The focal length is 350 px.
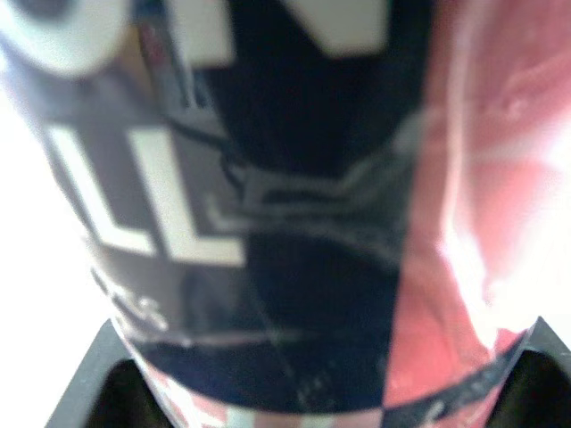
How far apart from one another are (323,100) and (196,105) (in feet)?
0.046

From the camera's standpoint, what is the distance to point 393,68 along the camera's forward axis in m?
0.038

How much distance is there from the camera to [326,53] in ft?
0.119

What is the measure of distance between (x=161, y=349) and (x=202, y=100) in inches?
1.58

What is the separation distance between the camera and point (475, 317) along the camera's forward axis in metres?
0.052

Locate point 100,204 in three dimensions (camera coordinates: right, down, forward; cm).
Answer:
(-2.6, -0.1, 4.8)

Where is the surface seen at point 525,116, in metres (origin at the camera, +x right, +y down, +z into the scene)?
(0.029, -0.012, 0.042)

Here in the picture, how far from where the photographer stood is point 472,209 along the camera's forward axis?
4.6cm

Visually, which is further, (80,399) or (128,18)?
(80,399)

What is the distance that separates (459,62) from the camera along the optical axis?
38mm

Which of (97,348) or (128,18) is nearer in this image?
(128,18)

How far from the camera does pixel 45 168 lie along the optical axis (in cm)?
5.2

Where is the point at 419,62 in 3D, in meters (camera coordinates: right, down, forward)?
(0.015, -0.016, 0.038)

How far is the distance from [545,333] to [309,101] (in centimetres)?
6.2

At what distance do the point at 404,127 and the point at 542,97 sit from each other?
17 millimetres

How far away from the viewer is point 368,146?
0.040m

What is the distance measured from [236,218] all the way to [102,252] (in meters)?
0.024

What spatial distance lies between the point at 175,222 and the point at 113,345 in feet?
0.117

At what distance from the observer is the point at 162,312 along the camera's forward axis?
0.052 metres

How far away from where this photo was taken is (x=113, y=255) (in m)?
0.052
